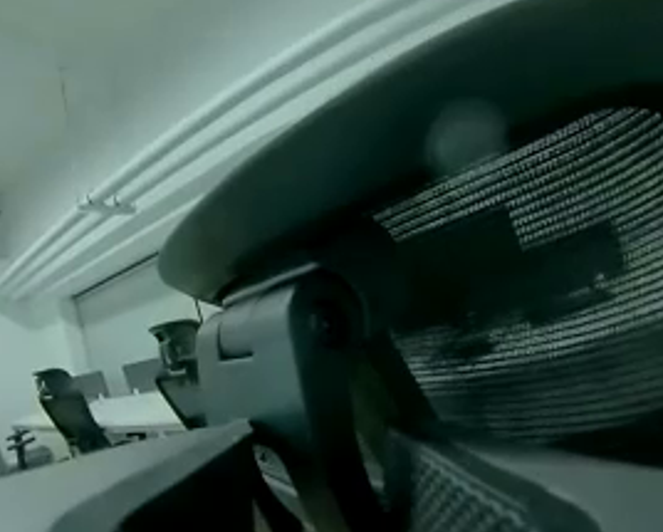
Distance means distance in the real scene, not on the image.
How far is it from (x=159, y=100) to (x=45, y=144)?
5.258 feet

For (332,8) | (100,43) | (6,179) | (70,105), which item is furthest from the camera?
(6,179)

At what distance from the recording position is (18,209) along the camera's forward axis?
126.98 inches

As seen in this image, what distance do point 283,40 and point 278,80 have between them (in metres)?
0.49

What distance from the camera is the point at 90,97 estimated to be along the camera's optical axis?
2477 millimetres

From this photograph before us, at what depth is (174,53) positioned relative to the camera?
2122 millimetres

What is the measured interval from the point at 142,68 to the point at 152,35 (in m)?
0.24

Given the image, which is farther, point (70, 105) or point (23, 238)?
point (23, 238)

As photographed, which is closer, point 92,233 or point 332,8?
point 332,8

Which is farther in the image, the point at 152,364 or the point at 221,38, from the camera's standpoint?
the point at 152,364

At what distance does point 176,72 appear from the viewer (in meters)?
2.13

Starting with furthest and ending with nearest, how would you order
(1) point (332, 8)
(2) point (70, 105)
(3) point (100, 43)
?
(2) point (70, 105) > (3) point (100, 43) > (1) point (332, 8)

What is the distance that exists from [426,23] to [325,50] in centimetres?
42.8

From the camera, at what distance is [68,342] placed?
10.490ft

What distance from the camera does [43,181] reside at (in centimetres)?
294.0

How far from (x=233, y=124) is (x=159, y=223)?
115.7cm

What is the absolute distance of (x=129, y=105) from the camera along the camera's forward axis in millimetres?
2332

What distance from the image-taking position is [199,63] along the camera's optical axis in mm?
2044

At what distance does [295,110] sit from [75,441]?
238.4cm

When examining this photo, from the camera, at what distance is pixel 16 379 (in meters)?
3.13

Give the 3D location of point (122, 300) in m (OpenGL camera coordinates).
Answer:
(-1.836, -0.329, -3.025)

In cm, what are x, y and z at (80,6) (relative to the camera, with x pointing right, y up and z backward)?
(-154.0, 157.9, -169.7)

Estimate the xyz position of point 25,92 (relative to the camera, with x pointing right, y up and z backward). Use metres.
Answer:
(-2.333, 1.290, -2.163)
